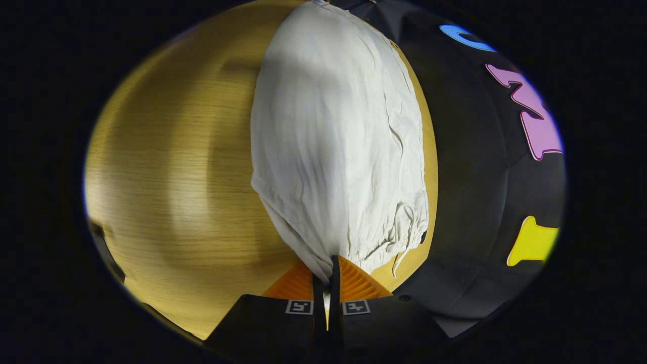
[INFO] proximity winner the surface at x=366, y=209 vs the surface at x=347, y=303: surface at x=347, y=303
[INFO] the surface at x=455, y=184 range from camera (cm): 36.6
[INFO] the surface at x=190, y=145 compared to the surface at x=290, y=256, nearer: surface at x=190, y=145
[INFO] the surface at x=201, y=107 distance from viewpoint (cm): 7.6
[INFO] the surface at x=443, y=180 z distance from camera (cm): 40.7
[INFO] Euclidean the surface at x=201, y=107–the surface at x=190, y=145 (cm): 3.3
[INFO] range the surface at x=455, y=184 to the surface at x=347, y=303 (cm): 49.4
